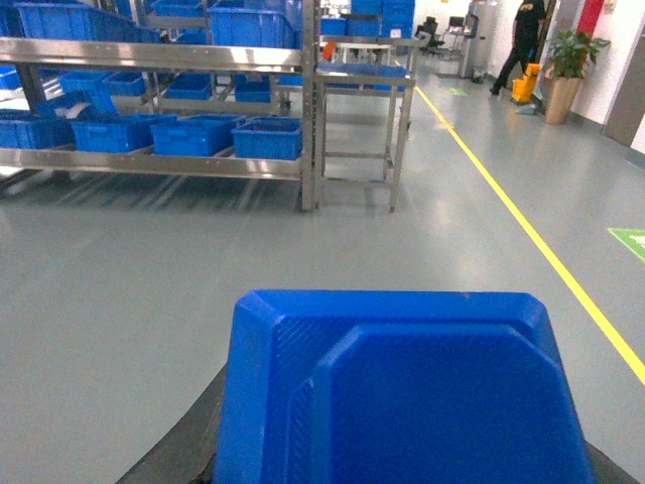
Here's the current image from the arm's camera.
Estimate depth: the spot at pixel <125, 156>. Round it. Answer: Around 2.20 m
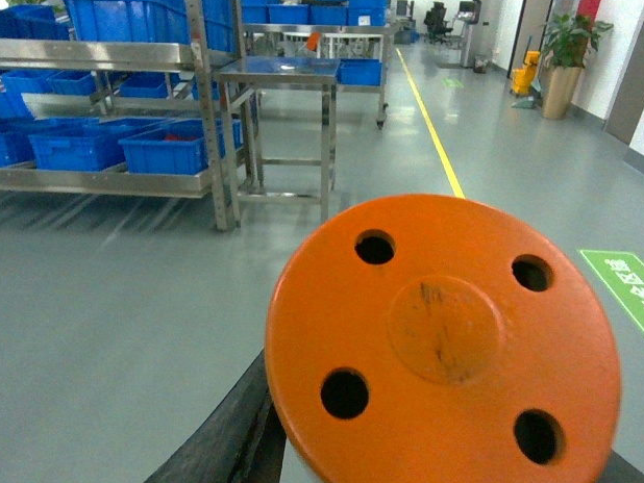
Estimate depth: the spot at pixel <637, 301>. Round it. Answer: Around 1.74 m
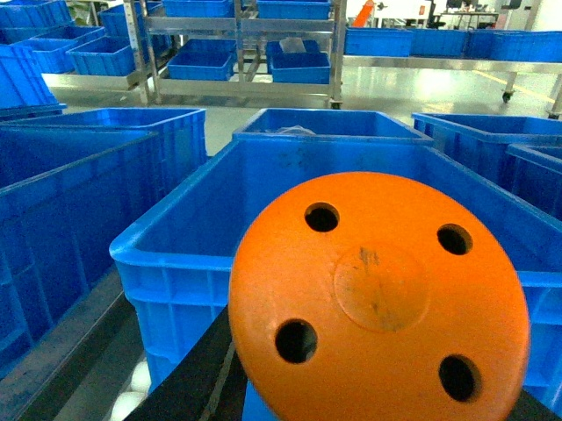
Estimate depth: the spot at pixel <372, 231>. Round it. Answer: Around 0.07 m
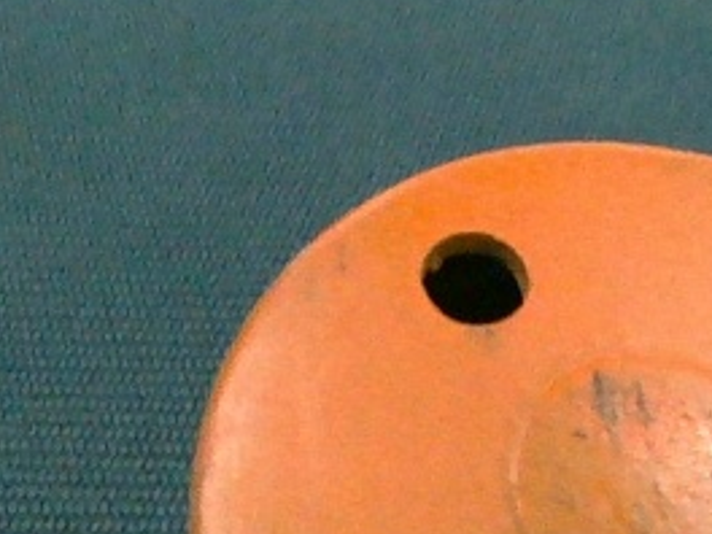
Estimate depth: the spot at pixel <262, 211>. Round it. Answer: Around 0.20 m
